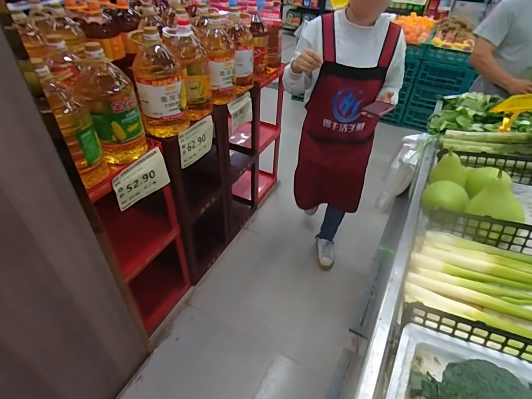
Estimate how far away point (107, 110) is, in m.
0.89
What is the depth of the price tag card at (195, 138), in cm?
124.2
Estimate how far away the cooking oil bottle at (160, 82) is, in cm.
108.6
